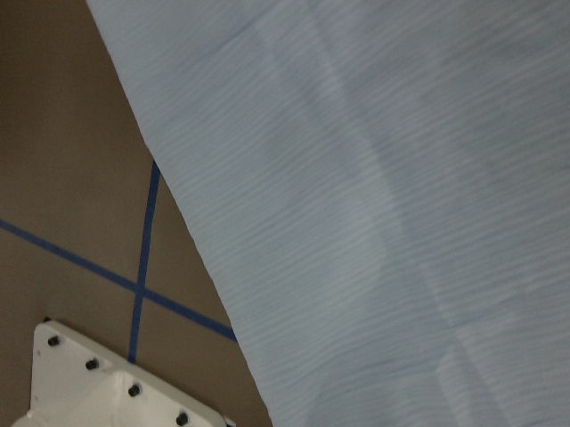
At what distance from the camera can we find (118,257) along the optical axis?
39.6 centimetres

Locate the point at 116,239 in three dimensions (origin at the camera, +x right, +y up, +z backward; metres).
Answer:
(-0.162, -0.026, -0.392)

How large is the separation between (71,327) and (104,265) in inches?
3.80

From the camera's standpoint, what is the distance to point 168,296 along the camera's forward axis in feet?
1.244

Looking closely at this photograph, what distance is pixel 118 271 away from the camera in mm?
400

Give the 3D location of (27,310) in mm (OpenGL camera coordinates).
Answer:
(-294, -112, -466)

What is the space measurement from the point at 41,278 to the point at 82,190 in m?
0.126

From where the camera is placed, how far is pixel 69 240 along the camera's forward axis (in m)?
0.420

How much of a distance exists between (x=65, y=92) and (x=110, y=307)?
21.4 cm

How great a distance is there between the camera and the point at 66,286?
43.5 cm

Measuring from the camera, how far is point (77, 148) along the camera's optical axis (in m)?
0.398

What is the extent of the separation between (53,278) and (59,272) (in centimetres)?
1.3

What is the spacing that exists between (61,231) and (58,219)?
0.043ft

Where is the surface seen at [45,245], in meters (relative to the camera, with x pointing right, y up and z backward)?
(-0.256, -0.035, -0.439)

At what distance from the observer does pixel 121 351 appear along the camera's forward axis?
0.410 meters

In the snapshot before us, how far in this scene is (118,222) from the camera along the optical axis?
388 millimetres

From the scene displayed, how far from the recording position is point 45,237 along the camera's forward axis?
0.435 metres
